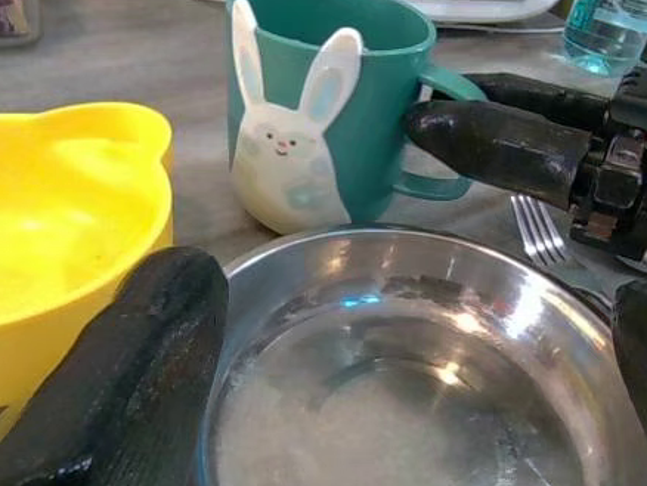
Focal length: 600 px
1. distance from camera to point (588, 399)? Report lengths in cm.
About 19.4 centimetres.
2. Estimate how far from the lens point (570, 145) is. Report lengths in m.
About 0.187 metres.
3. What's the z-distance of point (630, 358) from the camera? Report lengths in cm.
About 9.0 centimetres.
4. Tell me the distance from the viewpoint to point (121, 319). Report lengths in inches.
About 2.9 inches.
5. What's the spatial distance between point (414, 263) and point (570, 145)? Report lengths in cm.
About 7.0 centimetres.
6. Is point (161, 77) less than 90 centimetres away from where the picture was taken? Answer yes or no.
Yes.
